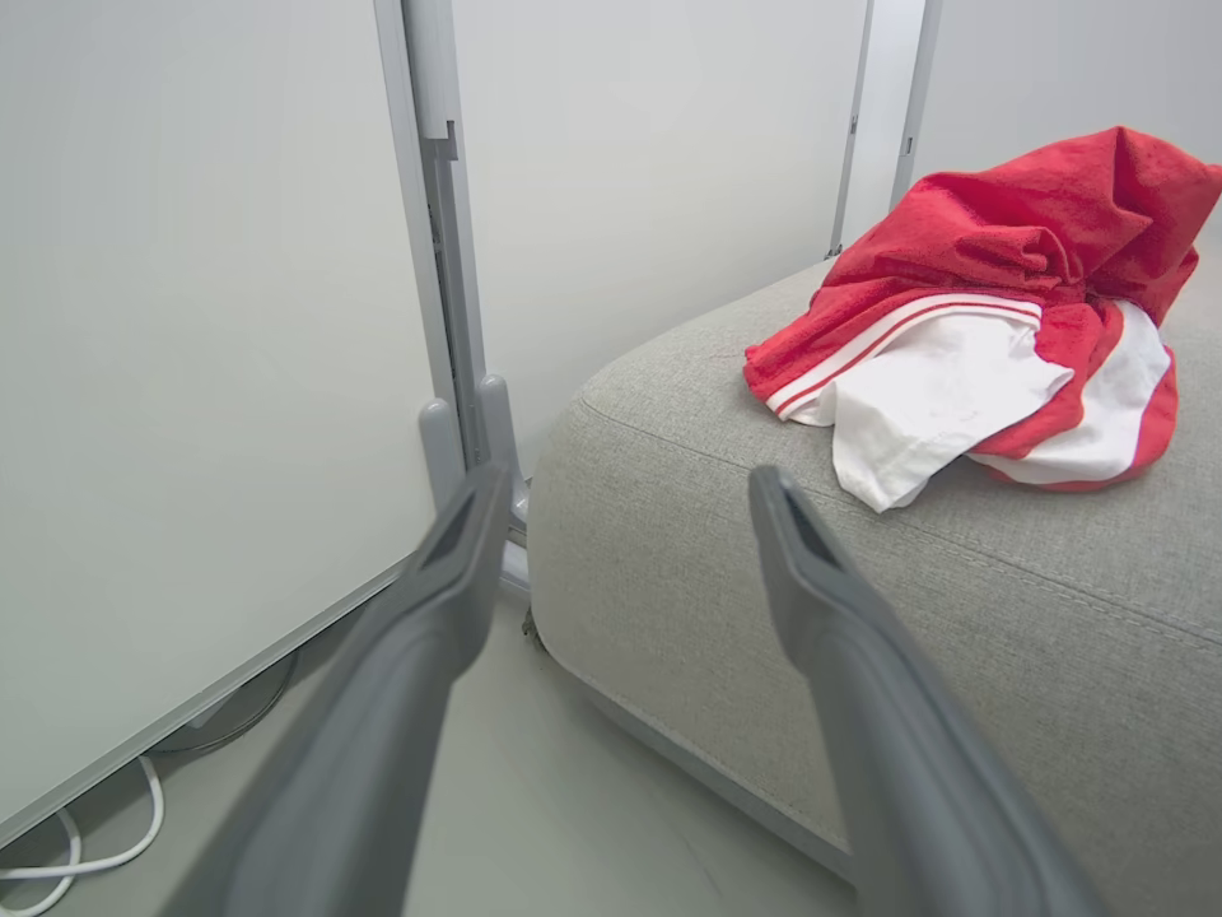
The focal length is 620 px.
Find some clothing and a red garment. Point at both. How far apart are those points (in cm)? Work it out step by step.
Clothing: at (970, 348), depth ≈ 30.0 cm
Red garment: at (1054, 233), depth ≈ 31.6 cm
Gap in the image plane ≈ 8.2 cm
Depth gap = 31.6 - 30.0 = 1.6 cm
Total distance = sqrt(gap in the image plane^2 + depth gap^2) = sqrt(8.2^2 + 1.6^2) = 8.4 cm
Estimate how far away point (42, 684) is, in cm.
41.7
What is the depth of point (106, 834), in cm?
48.3
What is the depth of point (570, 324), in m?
0.785
